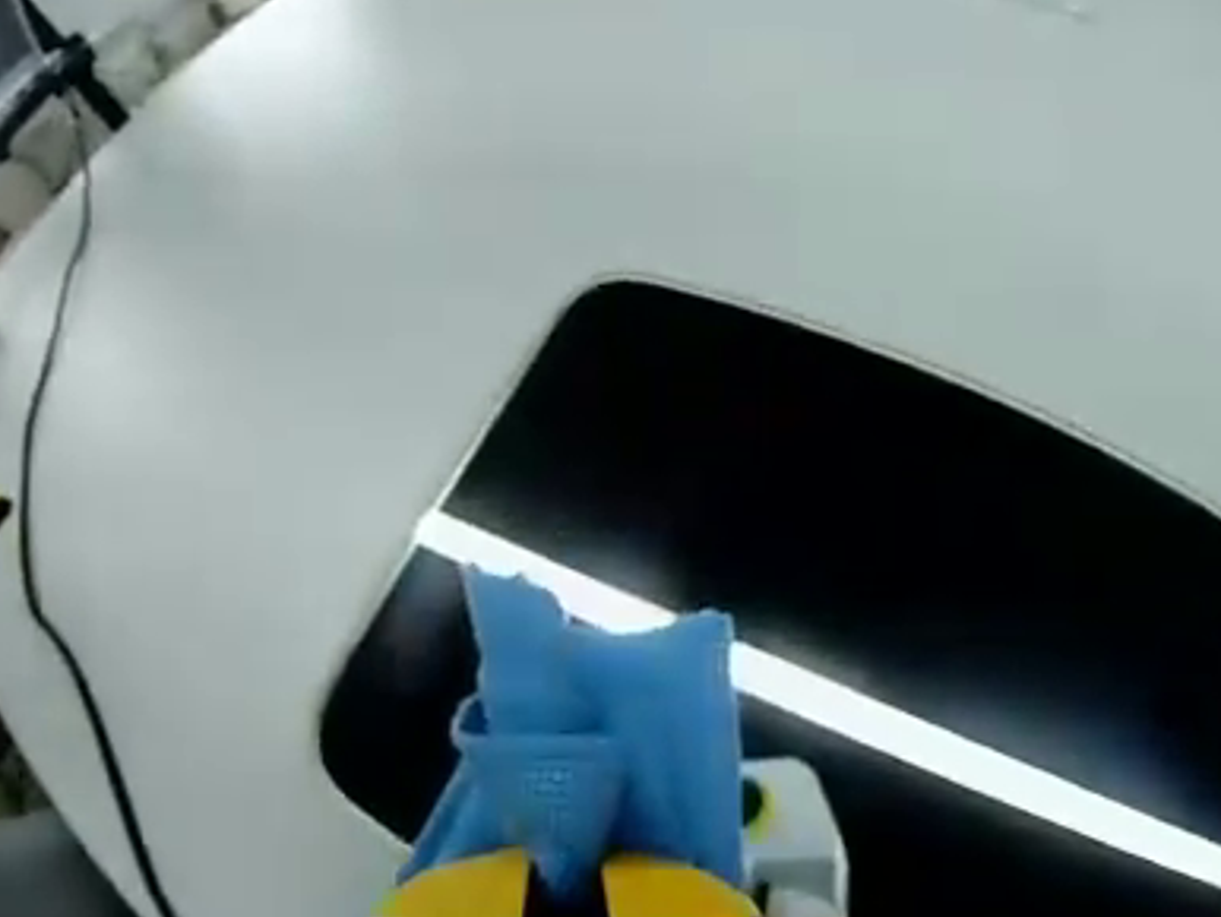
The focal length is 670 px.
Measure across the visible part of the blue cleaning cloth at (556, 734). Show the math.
Physical size: about 5.0 cm
Endpoints: (453, 726), (737, 749)
Apparent size = sqrt((737 - 453)^2 + (749 - 726)^2) = 285 px
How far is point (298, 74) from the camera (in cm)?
34.7
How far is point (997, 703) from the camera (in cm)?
11.6
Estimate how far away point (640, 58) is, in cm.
24.1
